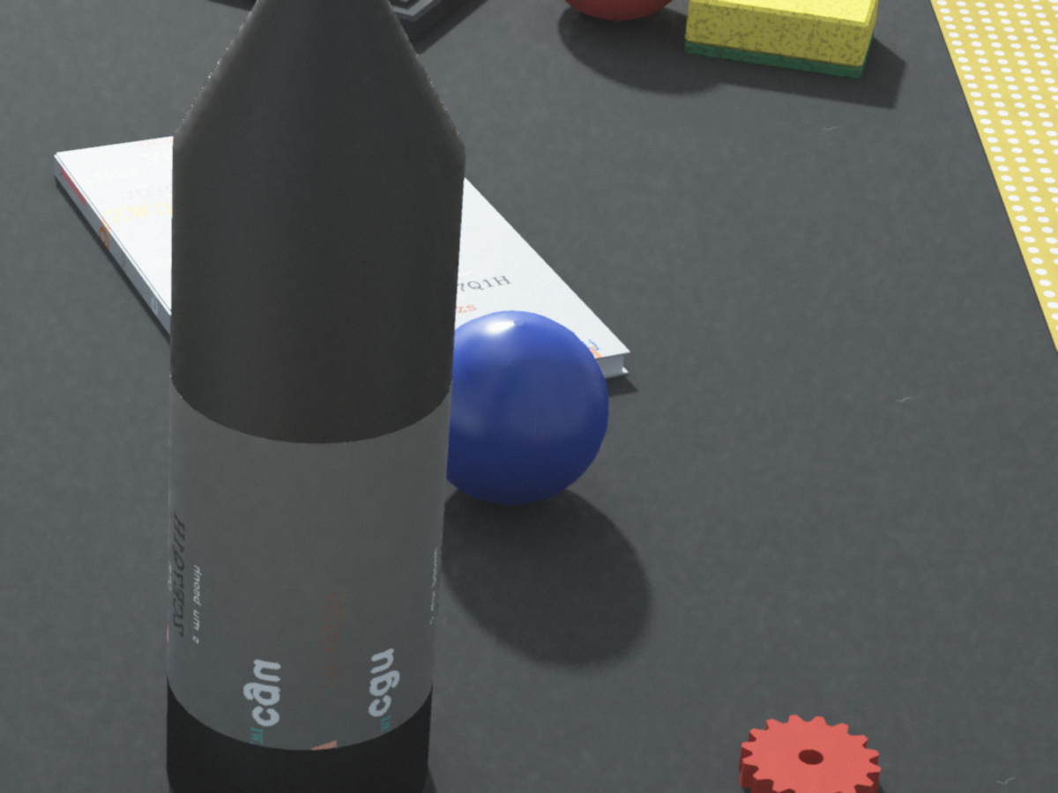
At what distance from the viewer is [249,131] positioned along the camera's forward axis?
90.2 cm

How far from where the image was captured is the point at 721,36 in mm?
1566

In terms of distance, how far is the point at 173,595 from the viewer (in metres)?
1.00

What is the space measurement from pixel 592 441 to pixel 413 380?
24.2 cm

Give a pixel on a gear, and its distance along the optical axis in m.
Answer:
(808,759), 1.067 m

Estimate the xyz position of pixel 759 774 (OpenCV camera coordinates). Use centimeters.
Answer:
(7.8, 12.7, 105.1)

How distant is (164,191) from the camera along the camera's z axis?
1.39 metres

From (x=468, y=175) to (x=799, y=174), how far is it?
157 millimetres

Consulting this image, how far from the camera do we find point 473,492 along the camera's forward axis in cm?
118.2

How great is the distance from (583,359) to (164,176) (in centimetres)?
30.1

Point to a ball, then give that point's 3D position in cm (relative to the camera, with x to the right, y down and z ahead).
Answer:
[523,408], at (-0.2, 0.4, 115.7)

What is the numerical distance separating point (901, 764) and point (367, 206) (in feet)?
1.01

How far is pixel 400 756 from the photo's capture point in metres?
1.02

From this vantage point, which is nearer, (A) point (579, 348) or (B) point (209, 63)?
(A) point (579, 348)

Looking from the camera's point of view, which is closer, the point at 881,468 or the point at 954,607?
the point at 954,607

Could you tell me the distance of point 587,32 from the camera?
1591 millimetres

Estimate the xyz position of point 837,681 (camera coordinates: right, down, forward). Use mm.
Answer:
(110, 102, 1118)

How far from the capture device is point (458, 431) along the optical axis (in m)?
1.16

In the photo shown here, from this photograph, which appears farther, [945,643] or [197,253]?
[945,643]
